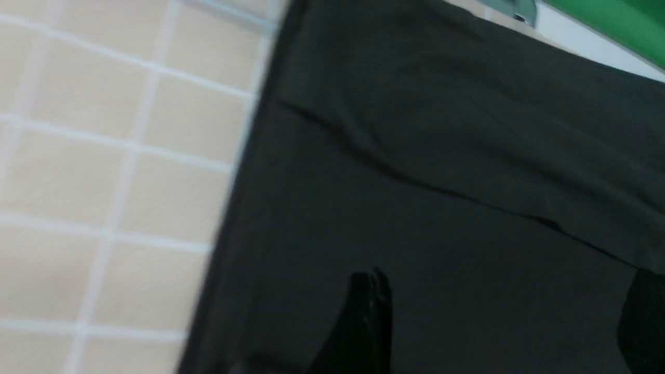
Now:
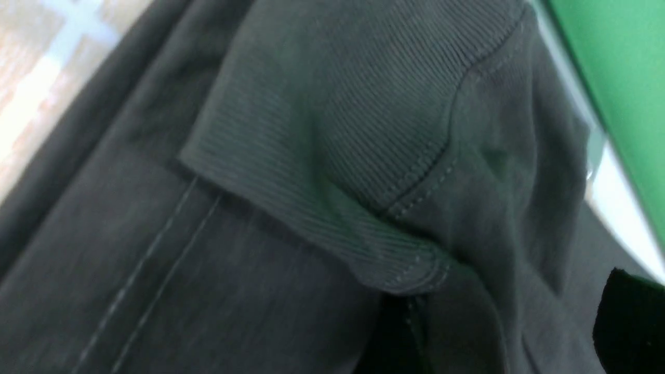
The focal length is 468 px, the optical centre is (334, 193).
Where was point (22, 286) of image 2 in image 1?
[269, 94]
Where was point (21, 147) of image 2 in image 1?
[258, 57]
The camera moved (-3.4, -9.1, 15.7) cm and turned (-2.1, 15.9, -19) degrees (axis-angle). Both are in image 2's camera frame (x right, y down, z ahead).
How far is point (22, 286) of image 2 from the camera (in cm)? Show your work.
In image 1: (269, 94)
Lens distortion: small
Corrected for the turn = (269, 94) rotated by (2.1, -15.9, 19) degrees = (172, 29)
Parallax in y = 29 - 286 = -257 px
Pixels from centre = 29 - 193 = -164 px
Depth = (focal length * move down - pixels from centre * move ahead) / parallax = (468 * (-9.1) - (-164) * 15.7) / (-257) = (-4258.8 - (-2574.8)) / (-257) = -1684 / (-257) = 6.6 cm
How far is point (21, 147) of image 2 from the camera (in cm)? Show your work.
In image 1: (258, 57)
Lens distortion: small
Corrected for the turn = (258, 57) rotated by (2.1, -15.9, 19) degrees = (173, -14)
Parallax in y = -14 - 147 = -161 px
Pixels from centre = -14 - 193 = -207 px
Depth = (focal length * move down - pixels from centre * move ahead) / parallax = (468 * (-9.1) - (-207) * 15.7) / (-161) = (-4258.8 - (-3249.9)) / (-161) = -1008.9 / (-161) = 6.3 cm
